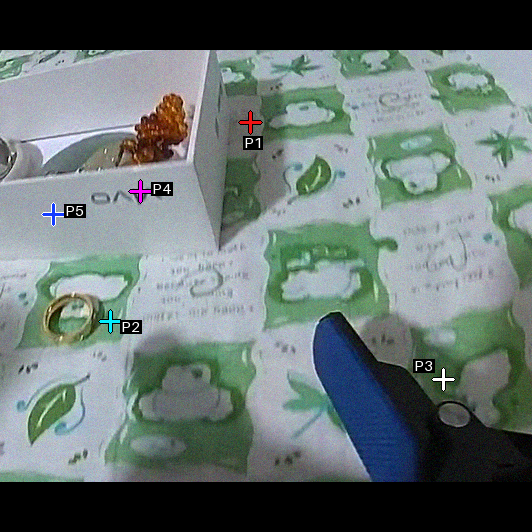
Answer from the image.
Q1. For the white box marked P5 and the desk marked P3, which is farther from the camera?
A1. The white box.

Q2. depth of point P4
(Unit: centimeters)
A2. Around 15.3 centimeters.

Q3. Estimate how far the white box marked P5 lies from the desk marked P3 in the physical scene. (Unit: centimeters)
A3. Around 15.1 centimeters.

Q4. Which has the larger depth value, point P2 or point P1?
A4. Point P1.

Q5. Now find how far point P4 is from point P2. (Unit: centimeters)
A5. Around 5.0 centimeters.

